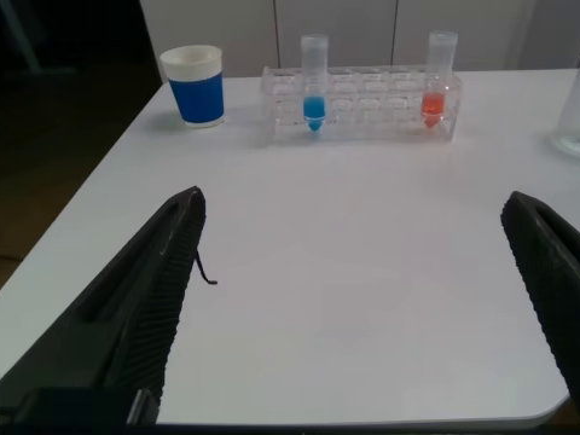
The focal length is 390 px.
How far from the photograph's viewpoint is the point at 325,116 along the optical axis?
0.480 m

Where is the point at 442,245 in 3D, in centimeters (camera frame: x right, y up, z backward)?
(13.7, -2.5, -34.0)

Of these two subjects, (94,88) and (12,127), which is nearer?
(12,127)

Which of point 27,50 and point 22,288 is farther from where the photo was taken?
point 27,50

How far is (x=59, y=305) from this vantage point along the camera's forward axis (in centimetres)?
32.2

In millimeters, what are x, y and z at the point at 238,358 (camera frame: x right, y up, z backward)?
(-35, -97, -273)

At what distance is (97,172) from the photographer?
47.2 centimetres

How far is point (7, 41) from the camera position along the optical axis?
306.0 centimetres

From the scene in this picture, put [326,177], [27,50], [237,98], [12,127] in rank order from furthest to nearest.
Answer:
[27,50], [12,127], [237,98], [326,177]

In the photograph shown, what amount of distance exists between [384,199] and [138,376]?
1.146ft

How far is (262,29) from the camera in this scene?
1306 mm

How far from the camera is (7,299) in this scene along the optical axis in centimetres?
33.1

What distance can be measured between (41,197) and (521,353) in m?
2.039

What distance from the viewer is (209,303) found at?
31.1 cm

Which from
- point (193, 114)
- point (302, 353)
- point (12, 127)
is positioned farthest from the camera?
point (12, 127)

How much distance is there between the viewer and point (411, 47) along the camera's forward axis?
4.225 ft

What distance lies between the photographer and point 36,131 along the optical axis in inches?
92.40

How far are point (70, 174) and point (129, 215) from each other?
5.960 ft

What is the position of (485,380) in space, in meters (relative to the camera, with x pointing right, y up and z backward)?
(0.128, -0.106, -0.246)

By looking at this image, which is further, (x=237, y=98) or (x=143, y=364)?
(x=237, y=98)

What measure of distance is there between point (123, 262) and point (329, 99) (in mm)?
424

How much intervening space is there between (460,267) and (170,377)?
0.782 ft

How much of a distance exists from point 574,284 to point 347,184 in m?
0.347
